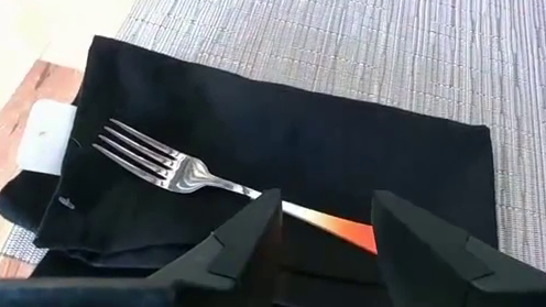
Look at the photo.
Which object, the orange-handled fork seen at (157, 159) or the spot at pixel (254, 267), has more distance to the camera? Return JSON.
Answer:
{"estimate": "orange-handled fork seen at (157, 159)"}
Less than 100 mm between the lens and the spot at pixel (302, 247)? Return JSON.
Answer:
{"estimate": false}
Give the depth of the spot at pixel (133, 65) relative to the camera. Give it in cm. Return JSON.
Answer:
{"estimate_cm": 20.4}
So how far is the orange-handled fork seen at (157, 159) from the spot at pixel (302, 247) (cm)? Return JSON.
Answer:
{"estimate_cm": 8.8}
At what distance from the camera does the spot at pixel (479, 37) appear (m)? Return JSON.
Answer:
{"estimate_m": 0.249}
